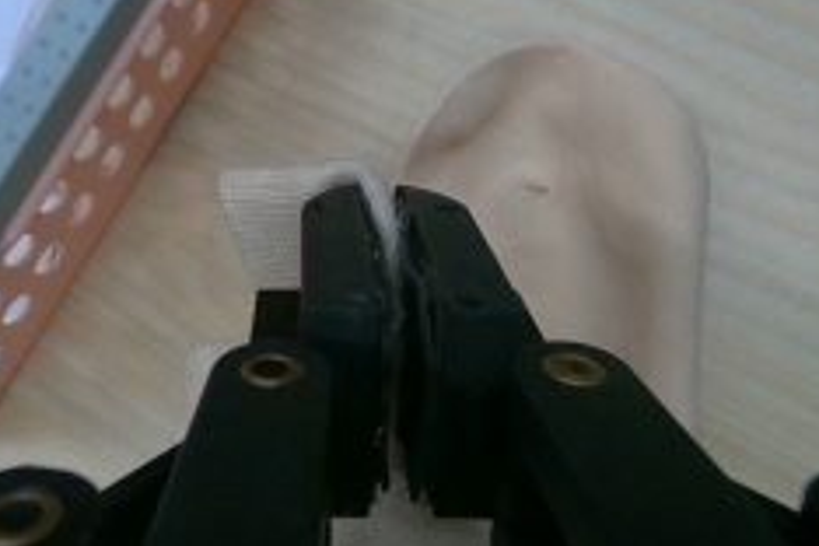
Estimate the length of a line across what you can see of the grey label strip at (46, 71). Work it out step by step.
Physical size ≈ 1.3 cm
Endpoints: (21, 55), (85, 97)
Size in pixels = sqrt((85 - 21)^2 + (97 - 55)^2) = 77 px
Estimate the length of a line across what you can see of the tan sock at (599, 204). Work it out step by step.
Physical size ≈ 7.6 cm
Endpoints: (477, 74), (699, 312)
Size in pixels = sqrt((699 - 477)^2 + (312 - 74)^2) = 325 px
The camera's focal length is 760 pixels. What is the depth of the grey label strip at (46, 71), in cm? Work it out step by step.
Depth = focal length * physical size / size in pixels = 760 * 1.3 / 77 = 12.8 cm
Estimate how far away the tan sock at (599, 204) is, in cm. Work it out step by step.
Depth = focal length * physical size / size in pixels = 760 * 7.6 / 325 = 17.8 cm
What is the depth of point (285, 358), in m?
0.07
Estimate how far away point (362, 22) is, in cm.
22.1
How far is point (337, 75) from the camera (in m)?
0.22
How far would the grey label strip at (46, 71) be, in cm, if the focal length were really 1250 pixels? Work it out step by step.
Depth = focal length * physical size / size in pixels = 1250 * 1.3 / 77 = 21.1 cm
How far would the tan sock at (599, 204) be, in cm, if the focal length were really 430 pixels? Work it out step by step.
Depth = focal length * physical size / size in pixels = 430 * 7.6 / 325 = 10.1 cm
